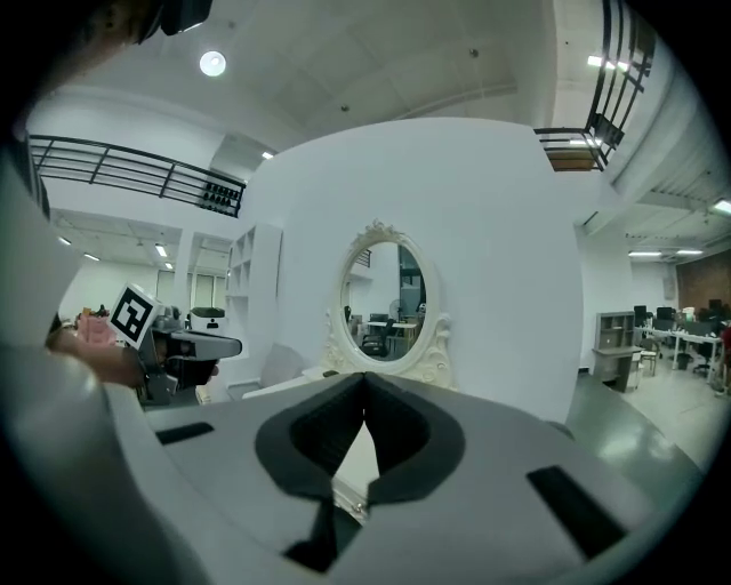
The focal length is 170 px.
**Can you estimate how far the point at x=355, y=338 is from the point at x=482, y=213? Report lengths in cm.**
80.7 centimeters

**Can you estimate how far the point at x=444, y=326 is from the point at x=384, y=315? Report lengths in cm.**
27.6 centimeters

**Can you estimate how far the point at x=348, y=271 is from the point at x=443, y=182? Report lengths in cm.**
63.1 centimeters

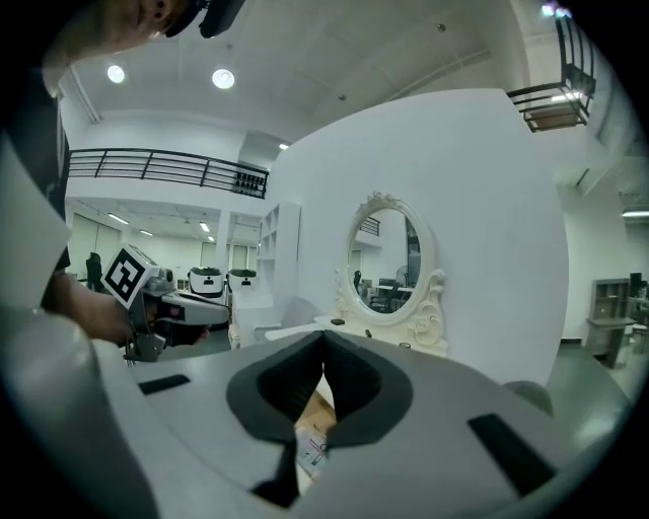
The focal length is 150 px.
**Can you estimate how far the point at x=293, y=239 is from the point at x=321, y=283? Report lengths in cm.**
67.2 centimeters

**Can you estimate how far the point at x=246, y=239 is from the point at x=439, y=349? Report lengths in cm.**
614.1 centimeters

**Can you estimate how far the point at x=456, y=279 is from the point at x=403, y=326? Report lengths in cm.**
31.5 centimeters

